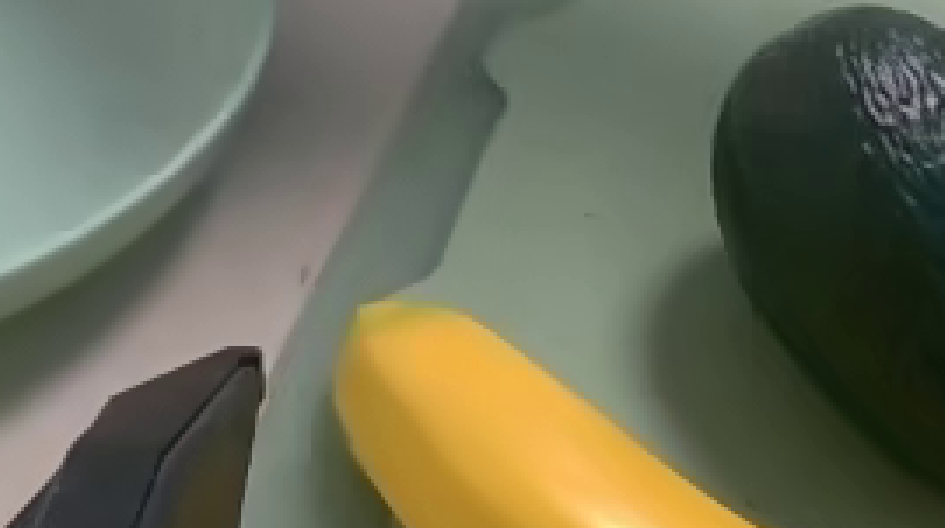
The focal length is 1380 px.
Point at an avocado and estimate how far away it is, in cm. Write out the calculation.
Position in the image: (873, 166)
Edge pixels: (842, 13), (927, 481)
Size in pixels = √((927 - 842)² + (481 - 13)²) = 476 px
True size ≈ 8.5 cm
Depth = focal length × true size / size in pixels = 1380 × 8.5 / 476 = 24.6 cm
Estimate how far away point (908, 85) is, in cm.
23.3
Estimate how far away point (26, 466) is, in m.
0.244
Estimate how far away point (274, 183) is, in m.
0.301
